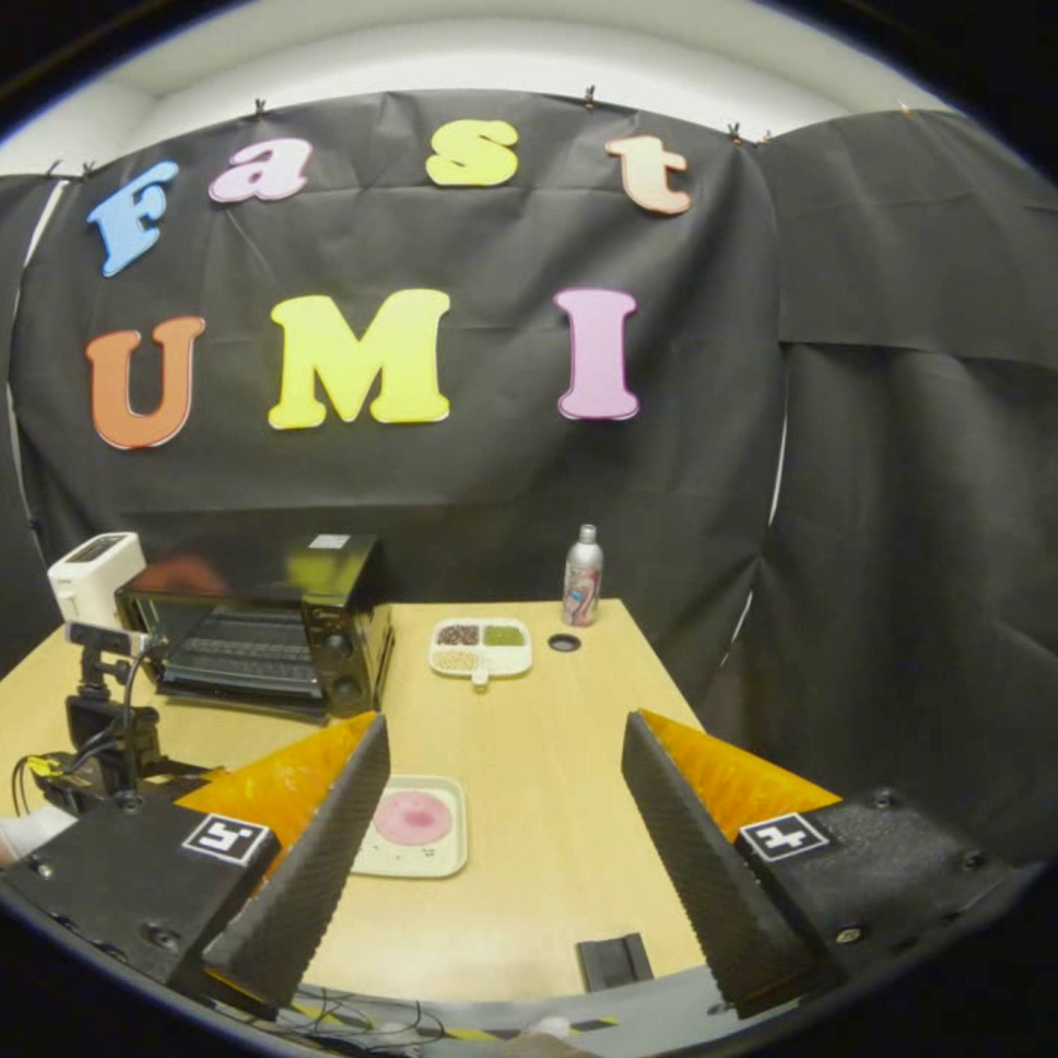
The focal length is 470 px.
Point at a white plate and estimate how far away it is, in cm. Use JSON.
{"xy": [400, 861], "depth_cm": 34.4}
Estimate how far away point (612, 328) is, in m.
0.838
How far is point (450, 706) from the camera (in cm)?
59.9
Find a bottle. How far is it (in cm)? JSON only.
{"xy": [584, 556], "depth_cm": 78.4}
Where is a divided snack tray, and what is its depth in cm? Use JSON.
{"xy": [478, 659], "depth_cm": 68.9}
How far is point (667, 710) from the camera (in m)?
0.574
